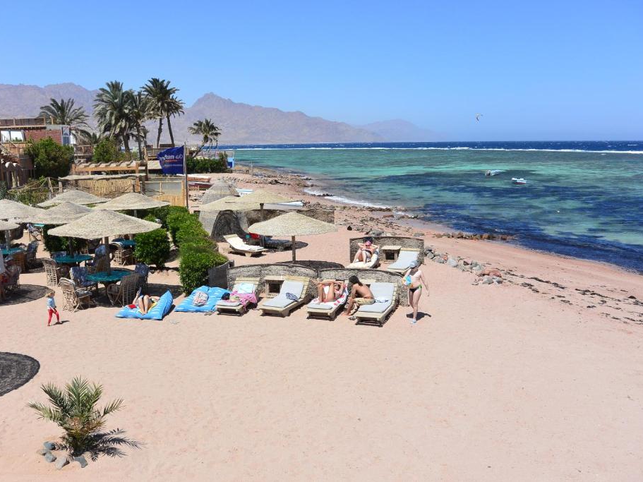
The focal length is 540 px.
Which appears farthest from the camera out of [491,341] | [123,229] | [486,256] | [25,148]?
[25,148]

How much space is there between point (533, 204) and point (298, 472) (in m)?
36.2

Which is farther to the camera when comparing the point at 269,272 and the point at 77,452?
the point at 269,272

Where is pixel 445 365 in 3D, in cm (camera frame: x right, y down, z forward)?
(194, 194, 841)

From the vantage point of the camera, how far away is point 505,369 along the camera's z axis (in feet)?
27.3

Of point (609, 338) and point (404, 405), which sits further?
point (609, 338)

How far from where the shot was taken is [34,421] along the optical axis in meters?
6.53

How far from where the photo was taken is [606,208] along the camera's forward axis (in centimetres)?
3568

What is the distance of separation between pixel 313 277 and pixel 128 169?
22.8 meters

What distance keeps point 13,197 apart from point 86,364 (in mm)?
14405

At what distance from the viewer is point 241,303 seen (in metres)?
10.9

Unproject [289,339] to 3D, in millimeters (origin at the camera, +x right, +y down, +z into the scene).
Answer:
(-575, 1735, 9475)

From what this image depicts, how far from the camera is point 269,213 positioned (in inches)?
793

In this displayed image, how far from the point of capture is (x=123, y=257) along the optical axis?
49.9 feet

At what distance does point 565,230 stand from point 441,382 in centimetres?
2219

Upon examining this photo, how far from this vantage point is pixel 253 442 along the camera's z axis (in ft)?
20.5

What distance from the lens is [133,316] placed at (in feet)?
34.6

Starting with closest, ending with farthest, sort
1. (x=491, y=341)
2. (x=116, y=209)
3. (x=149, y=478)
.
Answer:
(x=149, y=478), (x=491, y=341), (x=116, y=209)

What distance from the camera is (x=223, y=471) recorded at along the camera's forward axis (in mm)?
5700

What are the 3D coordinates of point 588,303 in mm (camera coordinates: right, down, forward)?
(6306, 1486, 12811)

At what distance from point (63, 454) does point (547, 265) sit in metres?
16.3

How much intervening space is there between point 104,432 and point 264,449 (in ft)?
6.35

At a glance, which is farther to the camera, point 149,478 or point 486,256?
point 486,256
